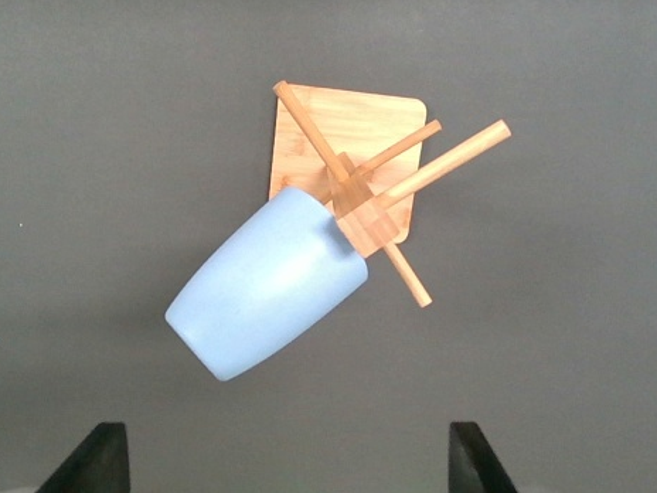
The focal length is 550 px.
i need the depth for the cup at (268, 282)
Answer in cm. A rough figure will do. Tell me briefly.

About 30 centimetres from the camera.

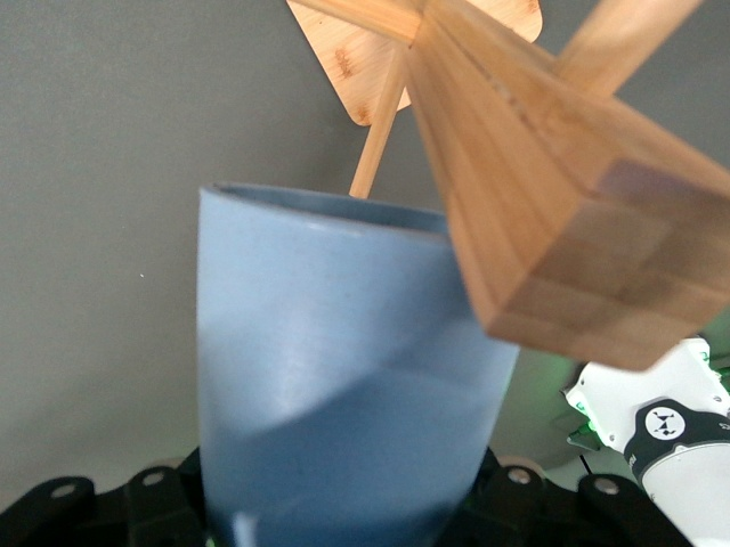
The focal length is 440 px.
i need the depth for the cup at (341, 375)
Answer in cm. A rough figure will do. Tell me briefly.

About 8 centimetres from the camera.

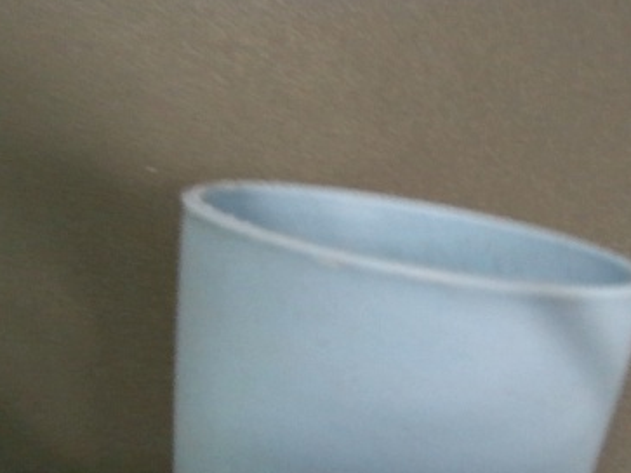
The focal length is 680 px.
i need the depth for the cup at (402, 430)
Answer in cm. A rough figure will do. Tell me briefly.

About 9 centimetres from the camera.

